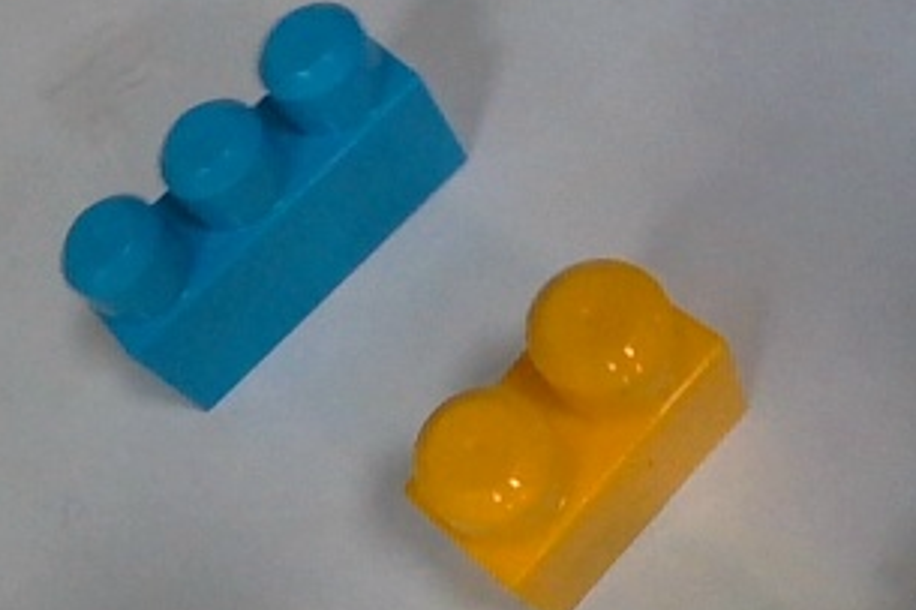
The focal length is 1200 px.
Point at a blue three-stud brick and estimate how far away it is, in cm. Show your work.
Location: (292, 184)
Edge pixels: (119, 337), (400, 62)
Span in the image = √((400 - 119)² + (337 - 62)²) = 393 px
Actual span ≈ 9.7 cm
Distance from the camera = focal length · actual span / span in the image = 1200 · 9.7 / 393 = 29.6 cm
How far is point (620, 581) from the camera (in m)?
0.261
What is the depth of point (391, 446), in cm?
30.0
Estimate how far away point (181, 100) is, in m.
0.381
